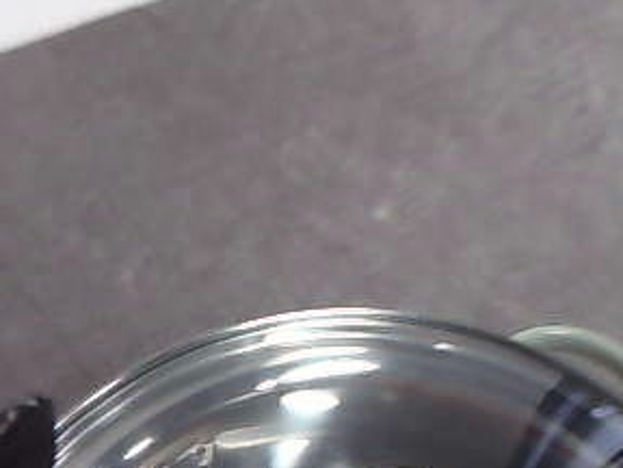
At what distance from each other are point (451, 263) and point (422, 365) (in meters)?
0.225

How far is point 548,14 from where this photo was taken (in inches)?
30.52

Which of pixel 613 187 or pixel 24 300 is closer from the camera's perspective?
pixel 24 300

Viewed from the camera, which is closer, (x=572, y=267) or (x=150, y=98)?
(x=572, y=267)

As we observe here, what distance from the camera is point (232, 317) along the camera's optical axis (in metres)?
0.542

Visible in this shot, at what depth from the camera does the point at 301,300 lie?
0.551 m

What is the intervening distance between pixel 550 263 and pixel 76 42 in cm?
38.5

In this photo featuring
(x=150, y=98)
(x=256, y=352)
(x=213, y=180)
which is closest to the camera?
(x=256, y=352)

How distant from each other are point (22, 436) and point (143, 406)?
0.211 m

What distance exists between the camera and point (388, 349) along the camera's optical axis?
1.172 feet

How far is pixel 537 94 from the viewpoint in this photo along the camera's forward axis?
697 mm

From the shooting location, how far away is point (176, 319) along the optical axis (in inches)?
21.28

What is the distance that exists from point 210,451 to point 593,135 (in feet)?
1.390

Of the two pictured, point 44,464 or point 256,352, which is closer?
point 44,464

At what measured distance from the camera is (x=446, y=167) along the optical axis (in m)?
0.637

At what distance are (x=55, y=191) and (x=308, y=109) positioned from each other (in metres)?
0.177

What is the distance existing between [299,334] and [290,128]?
1.071ft

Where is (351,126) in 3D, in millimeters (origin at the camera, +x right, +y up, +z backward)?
(27, 73, -665)

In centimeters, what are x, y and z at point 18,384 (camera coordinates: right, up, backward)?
(-14.7, -7.6, -50.9)

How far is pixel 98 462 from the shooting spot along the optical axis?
0.316 meters

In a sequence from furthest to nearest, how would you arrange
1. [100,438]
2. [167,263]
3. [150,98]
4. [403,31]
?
[403,31]
[150,98]
[167,263]
[100,438]

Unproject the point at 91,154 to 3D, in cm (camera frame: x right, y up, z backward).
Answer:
(-14.0, 5.1, -63.9)

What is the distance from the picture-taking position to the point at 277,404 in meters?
0.348
